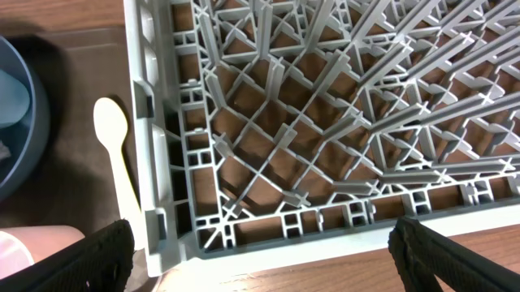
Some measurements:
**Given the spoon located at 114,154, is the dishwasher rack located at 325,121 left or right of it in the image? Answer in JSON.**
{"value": "right"}

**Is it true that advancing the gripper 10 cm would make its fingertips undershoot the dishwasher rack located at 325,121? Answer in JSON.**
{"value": true}

